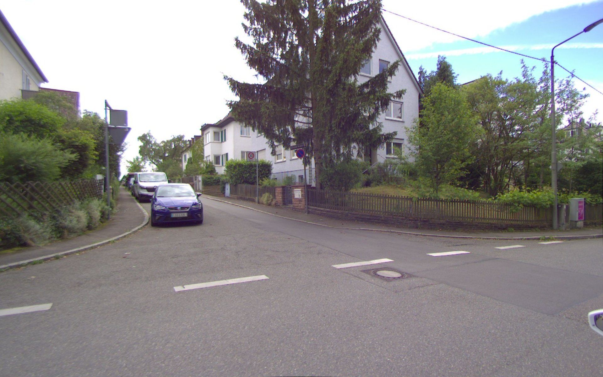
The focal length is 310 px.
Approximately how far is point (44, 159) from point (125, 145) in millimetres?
8032

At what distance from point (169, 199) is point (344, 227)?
6168mm

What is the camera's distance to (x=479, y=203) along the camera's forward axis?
12504 mm

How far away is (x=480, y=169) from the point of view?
73.8 ft

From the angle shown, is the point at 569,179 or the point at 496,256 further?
the point at 569,179

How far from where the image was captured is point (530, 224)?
13.2 m

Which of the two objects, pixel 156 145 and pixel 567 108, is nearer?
pixel 567 108

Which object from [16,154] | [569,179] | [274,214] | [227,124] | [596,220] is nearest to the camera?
[16,154]

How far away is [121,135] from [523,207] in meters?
16.3

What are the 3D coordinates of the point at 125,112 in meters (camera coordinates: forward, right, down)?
(11.71, -6.77, -2.85)

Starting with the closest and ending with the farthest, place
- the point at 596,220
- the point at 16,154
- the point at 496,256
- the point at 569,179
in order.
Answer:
the point at 496,256 < the point at 16,154 < the point at 596,220 < the point at 569,179

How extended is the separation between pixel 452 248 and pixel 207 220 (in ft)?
26.8

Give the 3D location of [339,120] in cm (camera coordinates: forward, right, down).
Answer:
(1148, 133, -252)

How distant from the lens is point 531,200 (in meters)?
13.0

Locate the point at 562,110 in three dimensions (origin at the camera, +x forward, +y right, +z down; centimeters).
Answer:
(1608, 1345, -402)

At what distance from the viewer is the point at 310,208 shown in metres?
14.4

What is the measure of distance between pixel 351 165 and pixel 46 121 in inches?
449

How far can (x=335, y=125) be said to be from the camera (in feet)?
38.8

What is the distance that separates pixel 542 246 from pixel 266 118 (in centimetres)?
997

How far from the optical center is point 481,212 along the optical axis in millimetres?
12644

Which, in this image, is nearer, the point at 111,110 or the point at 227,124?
the point at 111,110

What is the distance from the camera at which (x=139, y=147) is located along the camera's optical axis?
6614cm

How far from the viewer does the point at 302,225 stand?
11110 millimetres
